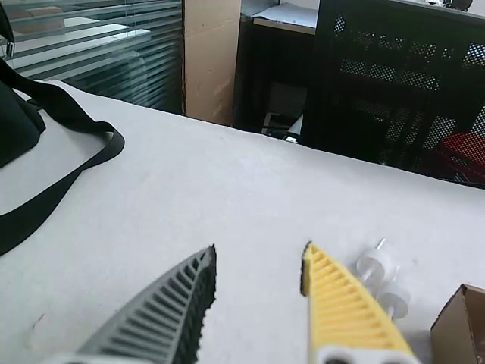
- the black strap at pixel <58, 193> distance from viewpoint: 32.5 centimeters
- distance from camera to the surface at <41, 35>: 64.6 centimeters
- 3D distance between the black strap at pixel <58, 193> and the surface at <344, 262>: 27.1 centimeters
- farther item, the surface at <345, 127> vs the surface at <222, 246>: The surface at <345, 127>
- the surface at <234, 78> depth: 136.6 centimeters
